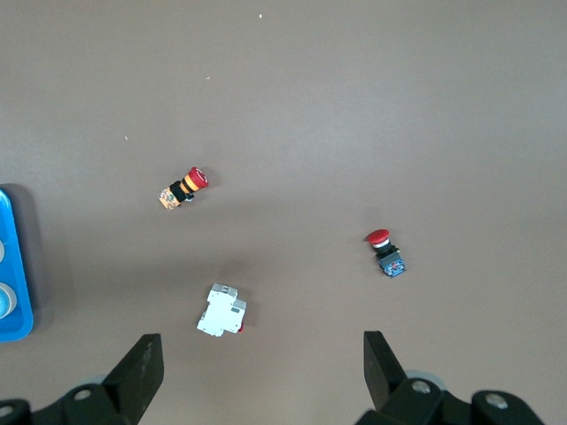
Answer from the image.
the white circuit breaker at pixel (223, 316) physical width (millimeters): 60
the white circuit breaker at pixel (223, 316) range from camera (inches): 22
